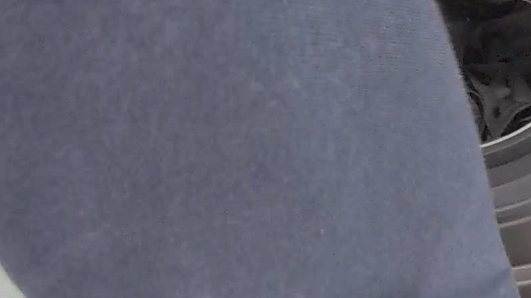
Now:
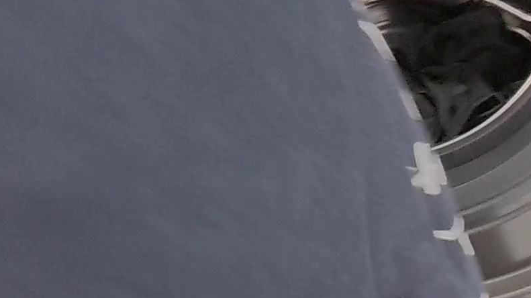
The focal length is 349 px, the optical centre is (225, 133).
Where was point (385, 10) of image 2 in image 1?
[438, 6]
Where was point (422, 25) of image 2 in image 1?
[469, 22]
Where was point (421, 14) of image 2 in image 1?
[469, 11]
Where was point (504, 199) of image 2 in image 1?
out of view
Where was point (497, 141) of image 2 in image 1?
out of view
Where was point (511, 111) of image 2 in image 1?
out of view
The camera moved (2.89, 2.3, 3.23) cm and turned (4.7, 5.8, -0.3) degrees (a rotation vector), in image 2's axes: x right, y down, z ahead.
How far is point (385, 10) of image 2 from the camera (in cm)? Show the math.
In image 1: (438, 6)
Lens distortion: too large to triangulate
Estimated depth ≈ 40.6 cm
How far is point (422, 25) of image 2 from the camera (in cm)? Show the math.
In image 1: (469, 22)
Lens distortion: too large to triangulate
Estimated depth ≈ 38.5 cm
